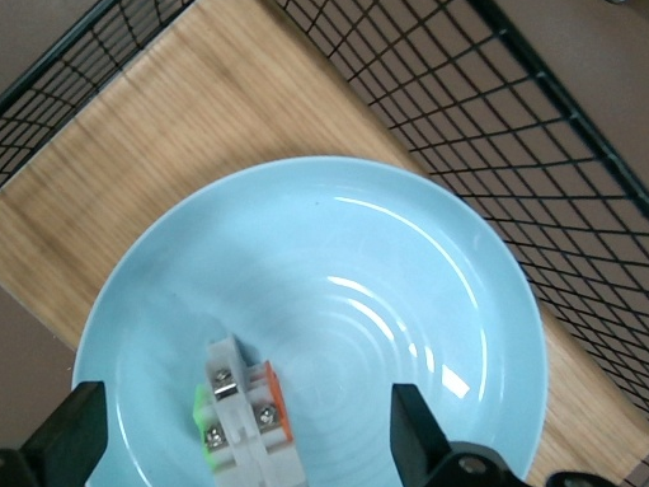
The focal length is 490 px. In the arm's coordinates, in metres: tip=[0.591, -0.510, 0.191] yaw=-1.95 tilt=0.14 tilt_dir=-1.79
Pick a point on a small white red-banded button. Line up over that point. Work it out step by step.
Small white red-banded button: pixel (248, 436)
Spot straight below the gripper: (246, 400)
Error right in the picture ≈ 0.000 m
Error up in the picture ≈ -0.012 m
Picture right, in the arm's axes = (cos(yaw), sin(yaw)) = (cos(-1.95), sin(-1.95)) = (-0.370, -0.929)
Picture up, in the arm's axes = (-sin(yaw), cos(yaw)) = (0.929, -0.370)
Move = error right · picture right + error up · picture up = 0.000 · (-0.370, -0.929) + (-0.012) · (0.929, -0.370) = (-0.011, 0.004) m
New position = tip + move = (0.591, -0.510) + (-0.011, 0.004) = (0.580, -0.506) m
Distance to move = √((-0.011)² + 0.004²) = 0.012 m
Lined up already (within 0.02 m)? 0.012 < 0.02, so yes
